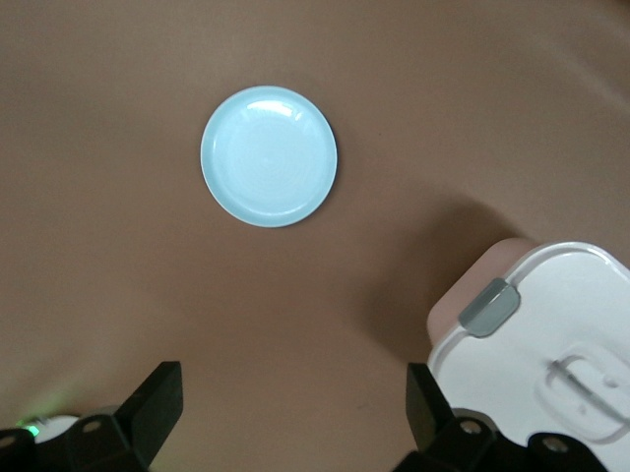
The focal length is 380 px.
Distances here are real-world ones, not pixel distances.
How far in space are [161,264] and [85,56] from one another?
0.304 meters

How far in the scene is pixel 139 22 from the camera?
0.500 m

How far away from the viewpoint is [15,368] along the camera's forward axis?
2.095 ft

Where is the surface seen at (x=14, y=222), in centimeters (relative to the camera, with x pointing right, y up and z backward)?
(-46.4, 2.7, -57.8)

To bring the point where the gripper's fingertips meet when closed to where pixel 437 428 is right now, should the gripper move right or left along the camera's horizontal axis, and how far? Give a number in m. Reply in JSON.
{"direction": "right", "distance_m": 0.046}

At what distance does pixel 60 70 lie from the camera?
0.521 meters

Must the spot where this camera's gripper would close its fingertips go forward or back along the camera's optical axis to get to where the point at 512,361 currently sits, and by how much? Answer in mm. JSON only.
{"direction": "forward", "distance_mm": 247}

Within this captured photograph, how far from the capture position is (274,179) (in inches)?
20.84

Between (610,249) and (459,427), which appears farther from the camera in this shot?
(610,249)

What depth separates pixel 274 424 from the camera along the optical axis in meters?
0.630

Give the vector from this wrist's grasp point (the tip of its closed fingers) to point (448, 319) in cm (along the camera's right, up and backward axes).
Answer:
(17.0, -3.5, -30.4)

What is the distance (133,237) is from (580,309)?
0.583 meters

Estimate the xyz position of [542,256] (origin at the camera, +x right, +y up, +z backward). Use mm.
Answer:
(228, -16, -384)

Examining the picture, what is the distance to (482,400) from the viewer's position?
1.389 feet

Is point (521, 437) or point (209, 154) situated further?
point (209, 154)

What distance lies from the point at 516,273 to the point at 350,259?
0.228 m

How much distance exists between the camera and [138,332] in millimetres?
608

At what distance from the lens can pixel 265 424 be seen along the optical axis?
0.631m

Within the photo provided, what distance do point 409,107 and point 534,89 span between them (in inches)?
6.31

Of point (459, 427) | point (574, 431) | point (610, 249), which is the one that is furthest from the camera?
point (610, 249)

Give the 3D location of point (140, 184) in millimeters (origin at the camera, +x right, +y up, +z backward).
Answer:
(-258, 81, -551)

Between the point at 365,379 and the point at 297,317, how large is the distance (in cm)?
14.7

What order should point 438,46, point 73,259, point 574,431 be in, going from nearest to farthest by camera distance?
point 574,431, point 438,46, point 73,259

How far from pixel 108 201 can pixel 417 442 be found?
0.564m

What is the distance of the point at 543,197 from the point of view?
0.518 m

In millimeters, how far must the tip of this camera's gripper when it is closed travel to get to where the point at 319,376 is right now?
466
